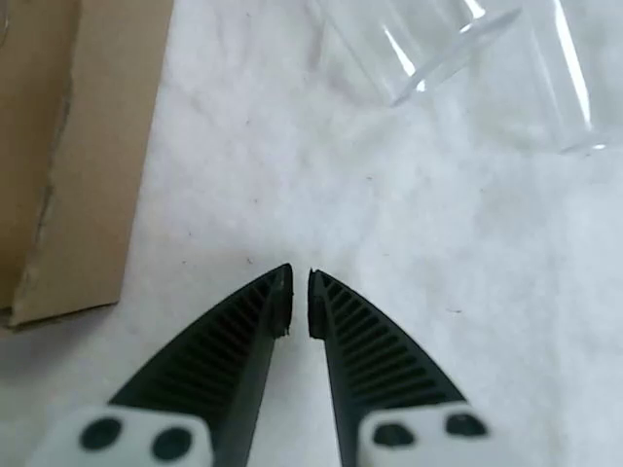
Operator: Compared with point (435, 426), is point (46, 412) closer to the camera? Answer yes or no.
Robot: no
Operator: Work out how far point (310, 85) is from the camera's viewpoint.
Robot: 17.9cm
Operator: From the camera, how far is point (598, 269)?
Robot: 18.4cm
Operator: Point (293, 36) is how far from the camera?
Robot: 17.8cm
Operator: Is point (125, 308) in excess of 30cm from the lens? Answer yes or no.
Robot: no
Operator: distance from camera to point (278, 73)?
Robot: 17.9cm
